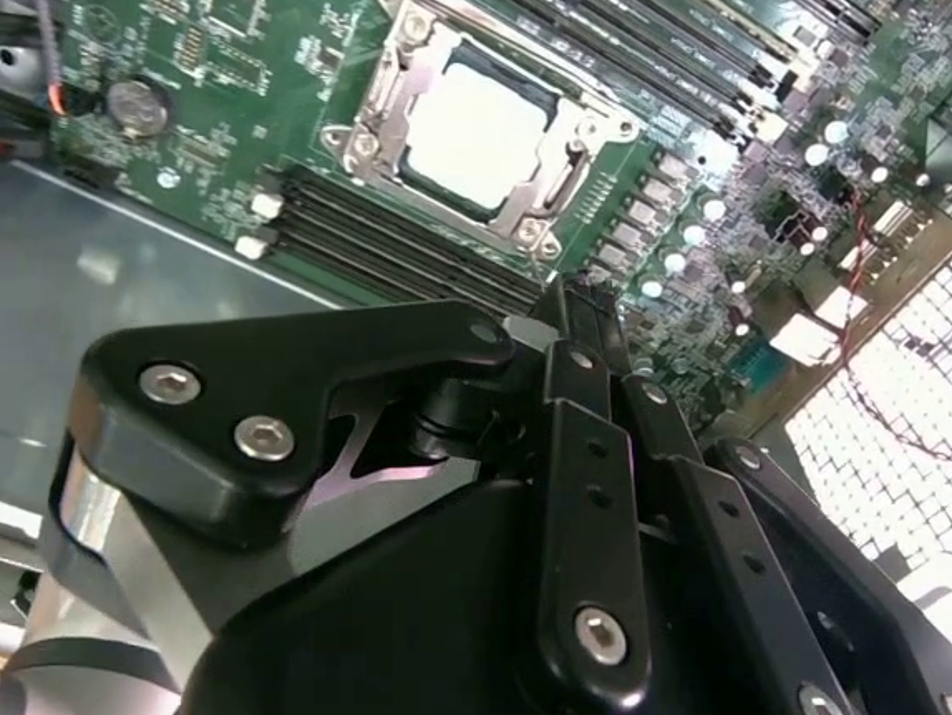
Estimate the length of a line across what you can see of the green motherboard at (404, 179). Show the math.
Actual size ≈ 31.6 cm
Endpoints: (90, 179), (924, 179)
Apparent size = 924 - 90 = 834 px
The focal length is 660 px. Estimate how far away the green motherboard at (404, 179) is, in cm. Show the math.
Distance from the camera = focal length · actual size / apparent size = 660 · 31.6 / 834 = 25.0 cm
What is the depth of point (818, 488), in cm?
24.3
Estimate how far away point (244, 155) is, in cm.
25.1
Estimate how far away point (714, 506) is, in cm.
9.2
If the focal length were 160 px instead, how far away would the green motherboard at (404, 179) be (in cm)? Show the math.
Distance from the camera = focal length · actual size / apparent size = 160 · 31.6 / 834 = 6.1 cm
